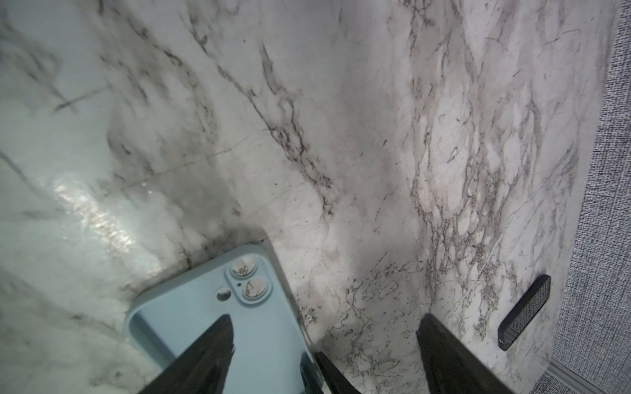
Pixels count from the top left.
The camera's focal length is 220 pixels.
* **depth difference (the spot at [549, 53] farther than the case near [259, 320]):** 83 millimeters
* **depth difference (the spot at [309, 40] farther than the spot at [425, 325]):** 38 millimeters
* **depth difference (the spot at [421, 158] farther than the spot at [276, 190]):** 51 millimeters
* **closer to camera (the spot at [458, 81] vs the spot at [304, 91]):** The spot at [304, 91]
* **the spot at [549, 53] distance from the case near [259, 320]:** 371 millimeters
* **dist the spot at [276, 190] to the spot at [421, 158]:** 125 millimeters
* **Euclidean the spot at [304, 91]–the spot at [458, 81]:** 138 millimeters
